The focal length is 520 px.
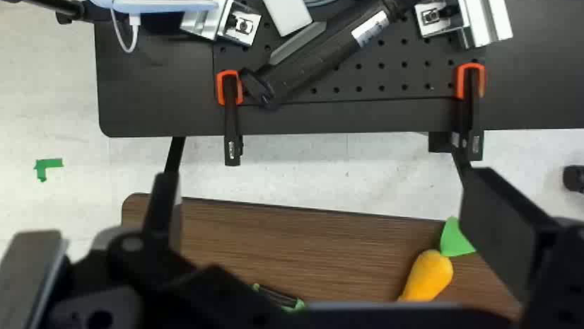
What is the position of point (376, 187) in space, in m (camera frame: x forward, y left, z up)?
(1.462, -0.227, -0.060)

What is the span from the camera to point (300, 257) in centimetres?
64.4

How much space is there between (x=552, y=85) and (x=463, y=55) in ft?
0.370

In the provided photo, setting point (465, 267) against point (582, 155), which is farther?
point (582, 155)

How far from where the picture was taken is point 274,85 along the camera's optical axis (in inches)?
22.16

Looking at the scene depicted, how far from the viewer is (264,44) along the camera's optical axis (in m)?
0.602

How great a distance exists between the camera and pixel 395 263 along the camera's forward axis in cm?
65.0

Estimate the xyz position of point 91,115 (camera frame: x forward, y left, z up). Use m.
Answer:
(1.336, 0.537, 0.130)

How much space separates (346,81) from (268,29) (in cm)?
10.9

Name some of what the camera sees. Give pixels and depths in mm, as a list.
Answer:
- carrot (428, 275): 646 mm

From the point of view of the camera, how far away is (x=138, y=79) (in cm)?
60.6

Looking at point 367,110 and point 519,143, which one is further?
point 519,143

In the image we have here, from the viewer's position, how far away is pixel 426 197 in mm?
1474

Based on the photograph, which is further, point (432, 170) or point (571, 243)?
point (432, 170)

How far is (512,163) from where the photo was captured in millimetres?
1461

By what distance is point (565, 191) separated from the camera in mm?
1475

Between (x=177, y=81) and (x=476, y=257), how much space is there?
41.4cm

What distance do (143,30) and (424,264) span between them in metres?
0.437
